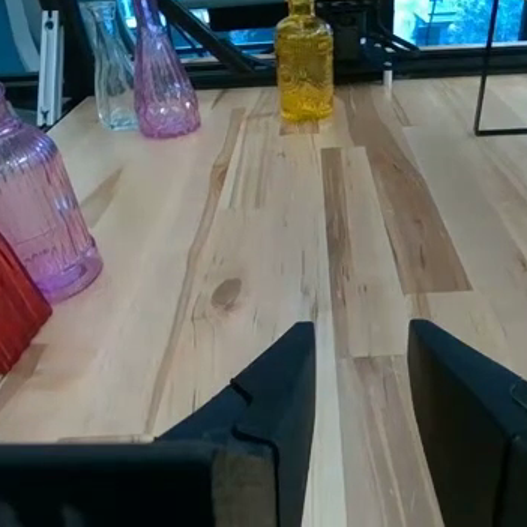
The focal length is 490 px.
<question>Suppose two copies of the ribbed pink vase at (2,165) slid sideways at the same speed in opposite directions. Which way, left or right, is the one that exits the photo first going?
A: right B: left</question>
<answer>B</answer>
<question>To tow the ribbed pink vase closer to the centre of the photo, which side of it should the rope be tied to, left or right?
A: left B: right</question>
<answer>B</answer>
